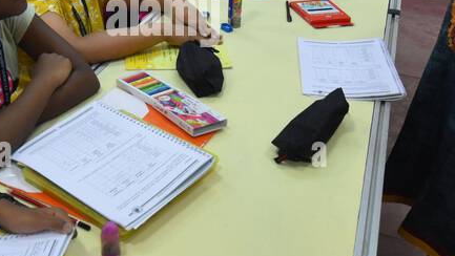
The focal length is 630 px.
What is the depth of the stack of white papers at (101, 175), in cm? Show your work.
Edges: (13, 155), (214, 161)
Actual span: about 38.8 cm
Span in the image = sqrt((214 - 13)^2 + (161 - 155)^2) = 201 px
Depth = focal length * actual span / span in the image = 630 * 38.8 / 201 = 121.6 cm
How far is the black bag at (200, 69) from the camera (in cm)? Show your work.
Edges: (197, 41), (197, 97)
Actual span: about 14.2 cm
Span in the image = 97 - 41 = 56 px
Depth = focal length * actual span / span in the image = 630 * 14.2 / 56 = 159.8 cm
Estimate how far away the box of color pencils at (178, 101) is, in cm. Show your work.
Edges: (130, 73), (215, 133)
Actual span: about 24.0 cm
Span in the image = sqrt((215 - 130)^2 + (133 - 73)^2) = 104 px
Depth = focal length * actual span / span in the image = 630 * 24.0 / 104 = 145.4 cm
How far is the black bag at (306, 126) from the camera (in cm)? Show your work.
Edges: (341, 88), (277, 163)
Actual span: about 20.5 cm
Span in the image = sqrt((341 - 277)^2 + (163 - 88)^2) = 99 px
Depth = focal length * actual span / span in the image = 630 * 20.5 / 99 = 130.5 cm
